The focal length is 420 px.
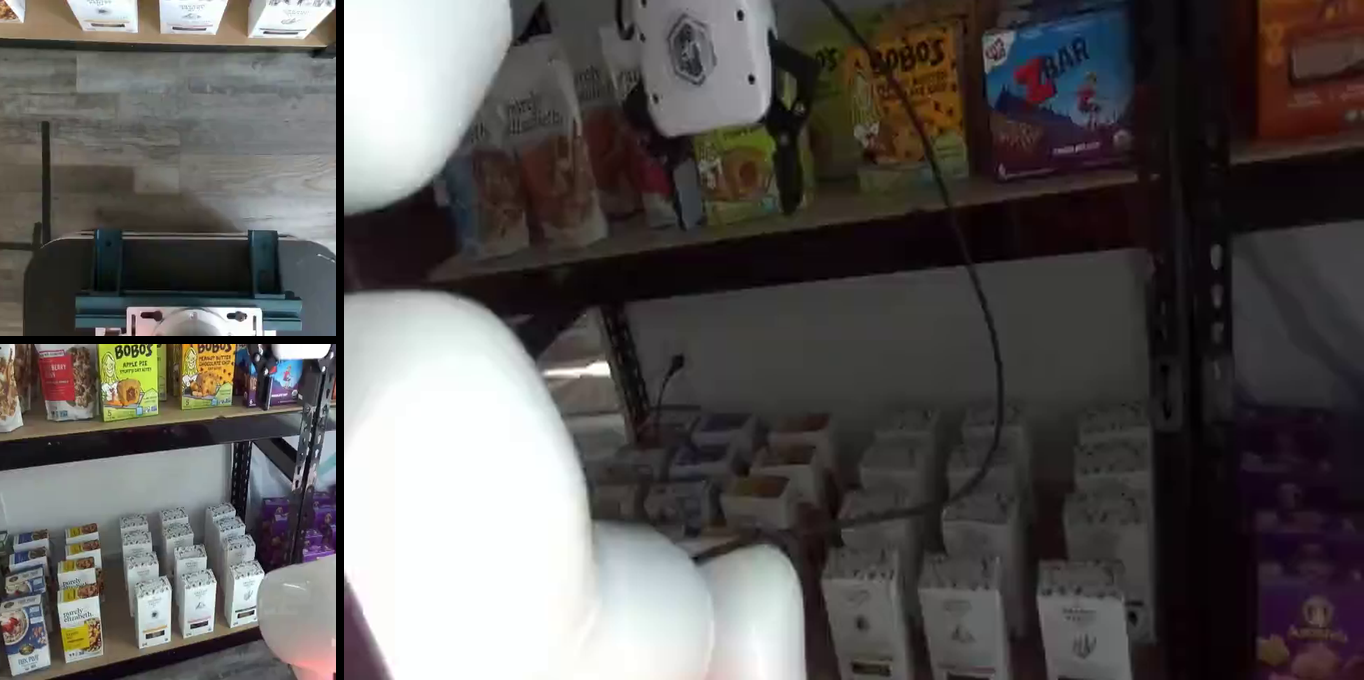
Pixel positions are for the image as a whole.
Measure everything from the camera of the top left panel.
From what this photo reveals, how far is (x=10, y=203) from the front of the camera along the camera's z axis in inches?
39.06

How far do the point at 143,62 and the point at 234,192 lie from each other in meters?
0.374

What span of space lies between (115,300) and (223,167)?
0.522 meters

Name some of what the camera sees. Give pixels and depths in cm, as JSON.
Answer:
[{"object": "dark mount", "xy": [184, 279], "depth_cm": 63.4}]

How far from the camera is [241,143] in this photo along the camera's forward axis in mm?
994

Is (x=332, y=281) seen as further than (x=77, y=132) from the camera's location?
No

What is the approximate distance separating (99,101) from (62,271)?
1.551 feet

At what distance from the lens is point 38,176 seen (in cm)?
99.3

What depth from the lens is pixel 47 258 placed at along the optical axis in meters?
0.647

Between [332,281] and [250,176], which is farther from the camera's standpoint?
[250,176]

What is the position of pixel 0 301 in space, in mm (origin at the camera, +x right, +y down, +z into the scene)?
(-395, 315, 989)

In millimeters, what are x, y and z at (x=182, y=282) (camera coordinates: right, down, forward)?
(22, 172, 634)

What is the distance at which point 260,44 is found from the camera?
0.933m

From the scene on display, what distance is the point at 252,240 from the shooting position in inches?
23.79

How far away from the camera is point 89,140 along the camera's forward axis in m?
0.995

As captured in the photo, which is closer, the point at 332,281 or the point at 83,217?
the point at 332,281

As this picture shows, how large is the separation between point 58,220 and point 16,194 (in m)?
0.118

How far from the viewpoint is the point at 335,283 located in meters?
0.644
